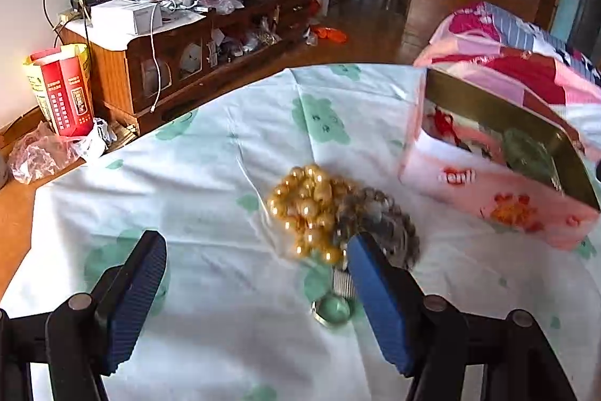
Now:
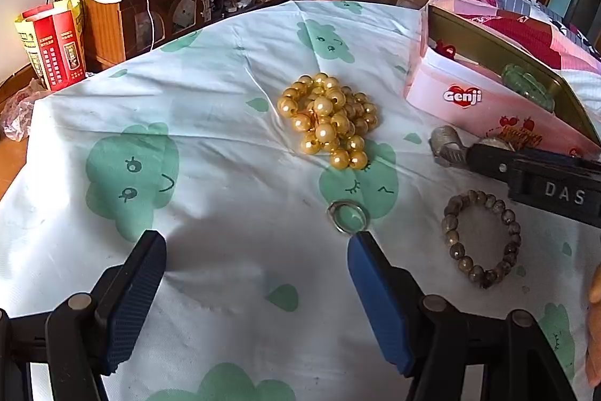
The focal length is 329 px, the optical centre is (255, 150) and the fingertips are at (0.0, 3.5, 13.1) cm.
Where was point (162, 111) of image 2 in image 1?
[154, 214]
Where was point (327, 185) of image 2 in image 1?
[312, 285]
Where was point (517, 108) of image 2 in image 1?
[511, 185]
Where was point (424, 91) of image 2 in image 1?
[417, 173]
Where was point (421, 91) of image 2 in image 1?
[414, 173]
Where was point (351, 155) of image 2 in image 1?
[337, 254]
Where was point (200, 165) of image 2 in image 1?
[190, 272]
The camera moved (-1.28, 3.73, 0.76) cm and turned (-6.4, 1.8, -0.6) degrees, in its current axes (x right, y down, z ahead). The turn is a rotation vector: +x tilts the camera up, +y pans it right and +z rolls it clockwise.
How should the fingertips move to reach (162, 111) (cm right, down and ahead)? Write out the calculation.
In image 1: (154, 214)
Lens distortion: small
Corrected for the turn = (154, 214) rotated by (6.4, -1.8, 0.6) degrees = (144, 176)
Disparity in y = 176 − 111 = 65 px
Pixels from centre = 176 − 150 = 26 px
Depth = (focal length × move down − pixels from centre × move ahead) / disparity = (329 × 3.73 − 26 × 0.76) / 65 = (1227.17 − 19.76) / 65 = 1207.41 / 65 = 18.6 cm
Right of the camera ≈ -5.5 cm
Down from the camera ≈ -2.3 cm
From the fingertips = (right, down, depth) − fingertips = (-5.5, -2.3, 18.6) − (0.0, 3.5, 13.1) = (-5.5, -5.8, 5.5) cm
Would closing now pinch that exact spot? no
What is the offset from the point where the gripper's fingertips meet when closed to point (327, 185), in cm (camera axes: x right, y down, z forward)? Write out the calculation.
In image 1: (312, 285)
Lens distortion: too large to triangulate
Depth by eye ≈ 16.6 cm
Right of the camera = (x − centre x) × depth / focal length = (327 − 255) × 16.6 / 329 = 3.6 cm
Down from the camera = (y − centre y) × depth / focal length = (185 − 150) × 16.6 / 329 = 1.8 cm
From the fingertips = (right, down, depth) − fingertips = (3.6, 1.8, 16.6) − (0.0, 3.5, 13.1) = (3.6, -1.7, 3.5) cm
Would closing now pinch that exact spot? no
